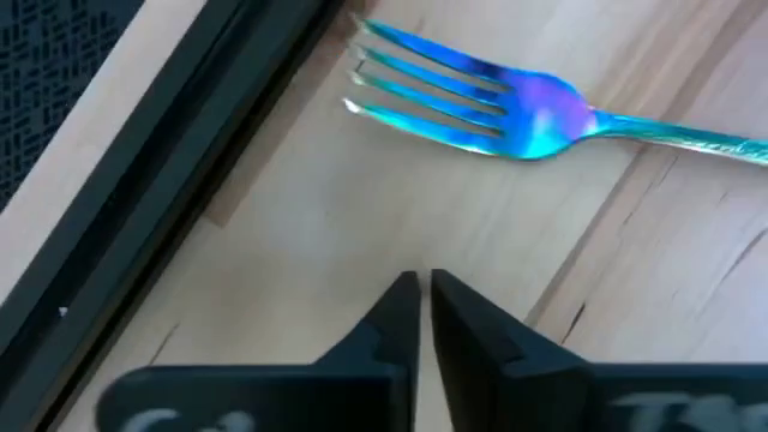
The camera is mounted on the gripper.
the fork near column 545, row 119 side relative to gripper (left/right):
Right.
